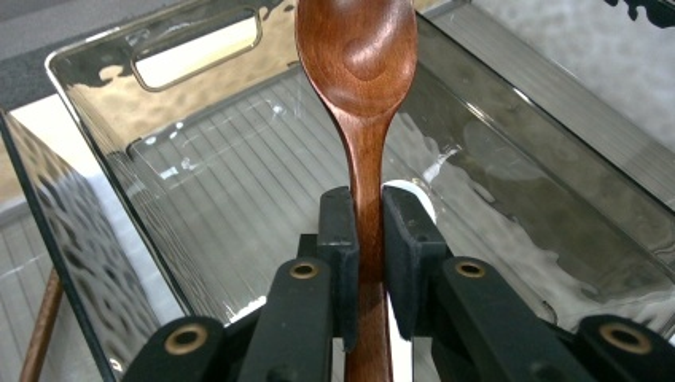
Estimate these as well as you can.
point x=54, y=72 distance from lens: 17 centimetres.
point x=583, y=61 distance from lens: 28 centimetres.
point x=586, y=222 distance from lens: 15 centimetres.
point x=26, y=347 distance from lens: 17 centimetres.
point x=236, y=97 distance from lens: 26 centimetres.
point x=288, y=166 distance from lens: 23 centimetres.
